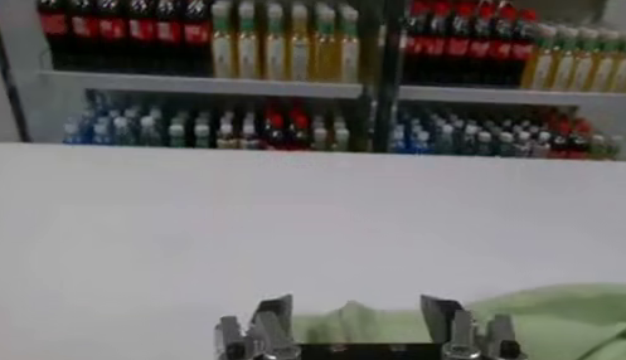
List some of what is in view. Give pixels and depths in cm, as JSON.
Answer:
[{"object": "shirt", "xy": [586, 346], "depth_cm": 27.1}]

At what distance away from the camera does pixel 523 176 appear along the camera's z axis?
549 millimetres

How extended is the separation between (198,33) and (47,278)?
992 mm

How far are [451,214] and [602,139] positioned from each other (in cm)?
131.6

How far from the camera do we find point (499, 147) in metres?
1.393

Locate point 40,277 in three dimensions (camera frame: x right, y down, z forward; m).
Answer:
(-0.208, 0.075, 0.323)

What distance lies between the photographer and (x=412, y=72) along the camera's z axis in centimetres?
128.8

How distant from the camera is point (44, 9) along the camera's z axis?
1.134 m

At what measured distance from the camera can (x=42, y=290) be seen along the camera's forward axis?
31.2 cm

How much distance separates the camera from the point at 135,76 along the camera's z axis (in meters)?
1.177

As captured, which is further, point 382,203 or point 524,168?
point 524,168

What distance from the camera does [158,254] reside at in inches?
14.04

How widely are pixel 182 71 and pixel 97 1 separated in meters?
0.260

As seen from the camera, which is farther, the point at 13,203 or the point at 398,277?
the point at 13,203

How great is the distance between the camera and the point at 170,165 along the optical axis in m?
0.510

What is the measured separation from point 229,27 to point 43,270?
1.000m

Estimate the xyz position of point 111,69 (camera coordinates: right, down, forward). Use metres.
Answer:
(-0.556, -0.302, 1.194)
